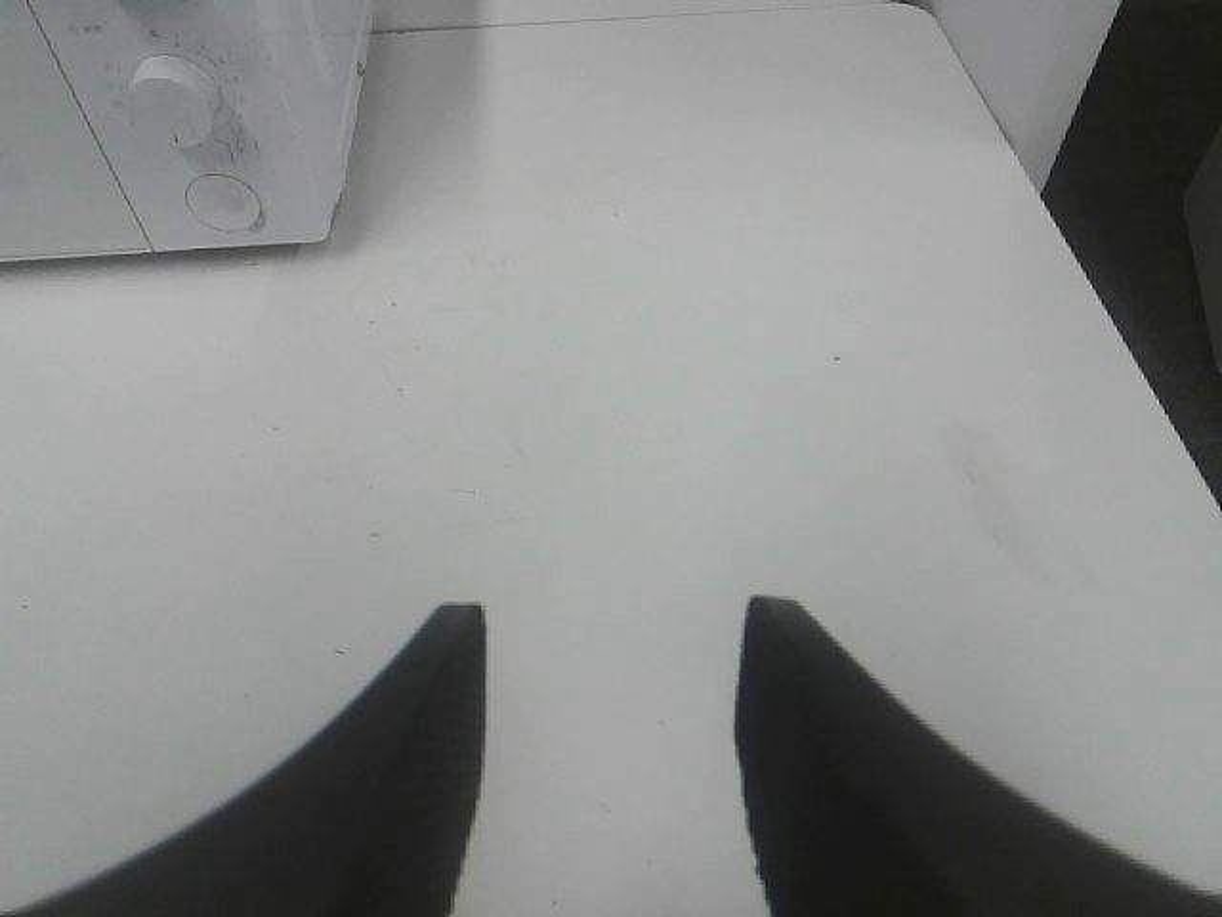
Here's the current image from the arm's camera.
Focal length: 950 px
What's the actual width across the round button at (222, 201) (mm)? The round button at (222, 201) measures 35 millimeters across.
